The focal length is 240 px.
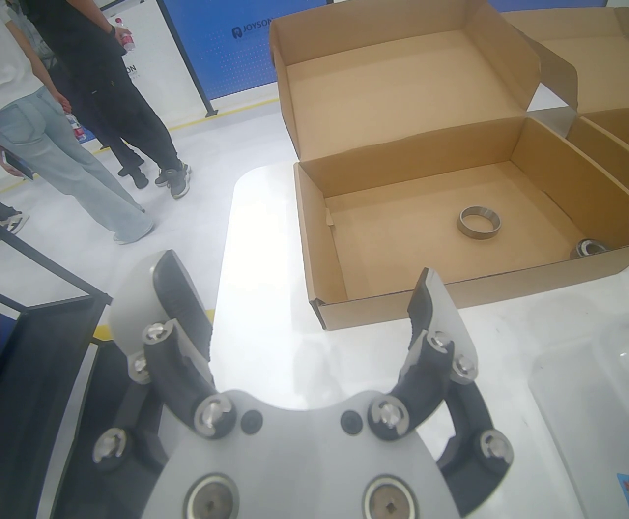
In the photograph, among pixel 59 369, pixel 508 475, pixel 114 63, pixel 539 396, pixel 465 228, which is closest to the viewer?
pixel 508 475

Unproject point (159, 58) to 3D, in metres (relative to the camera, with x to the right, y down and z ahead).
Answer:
(-1.446, -2.000, 2.183)

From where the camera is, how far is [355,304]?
0.203 m

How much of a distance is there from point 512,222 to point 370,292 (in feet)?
0.649

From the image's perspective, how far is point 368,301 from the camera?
199mm

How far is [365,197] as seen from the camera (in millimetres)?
346

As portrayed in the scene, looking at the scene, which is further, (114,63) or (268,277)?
(114,63)

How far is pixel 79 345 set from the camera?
0.657 meters

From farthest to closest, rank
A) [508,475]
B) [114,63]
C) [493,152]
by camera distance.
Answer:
[114,63], [493,152], [508,475]

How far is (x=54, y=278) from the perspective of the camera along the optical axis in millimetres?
1531

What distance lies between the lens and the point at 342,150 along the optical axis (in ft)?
1.027

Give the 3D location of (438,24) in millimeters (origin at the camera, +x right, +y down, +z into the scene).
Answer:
(214, -379, 346)

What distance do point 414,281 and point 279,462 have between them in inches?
9.63

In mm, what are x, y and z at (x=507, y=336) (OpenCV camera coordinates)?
(187, 72, 208)

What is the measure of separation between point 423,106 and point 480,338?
0.989ft

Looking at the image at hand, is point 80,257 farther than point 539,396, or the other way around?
point 80,257

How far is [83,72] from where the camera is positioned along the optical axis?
109.7 cm

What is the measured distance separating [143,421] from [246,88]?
3.089 m

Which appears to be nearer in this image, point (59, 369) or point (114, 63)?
point (59, 369)

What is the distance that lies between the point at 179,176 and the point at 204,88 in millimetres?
1390

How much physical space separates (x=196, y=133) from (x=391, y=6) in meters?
2.618

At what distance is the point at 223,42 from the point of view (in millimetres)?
2123

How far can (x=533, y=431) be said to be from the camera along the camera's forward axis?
0.536 ft
